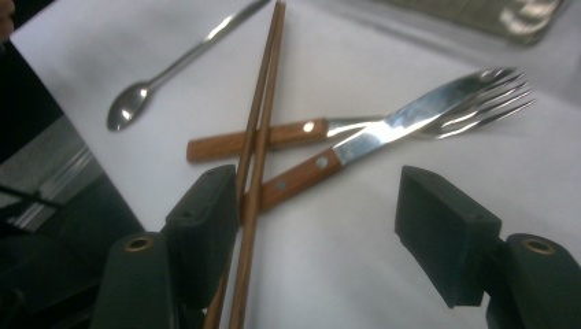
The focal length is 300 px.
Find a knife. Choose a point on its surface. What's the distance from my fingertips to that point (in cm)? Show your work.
Where the fingertips would meet: pixel (313, 181), depth ≈ 11.2 cm
Knife: pixel (439, 102), depth ≈ 16.8 cm
Ahead = object depth - fingertip depth = 16.8 - 11.2 = 5.6 cm
Right of the fingertips ≈ 7.5 cm
Down from the fingertips ≈ -4.2 cm
Total distance = √(ahead² + right² + down²) = √(5.6² + 7.5² + (-4.2)²) = 10.3 cm
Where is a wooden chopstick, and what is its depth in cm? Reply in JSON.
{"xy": [251, 209], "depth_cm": 17.0}
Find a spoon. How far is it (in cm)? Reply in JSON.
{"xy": [128, 106], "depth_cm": 25.6}
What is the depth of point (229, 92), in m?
0.231
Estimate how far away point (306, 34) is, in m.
0.235
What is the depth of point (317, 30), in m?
0.233
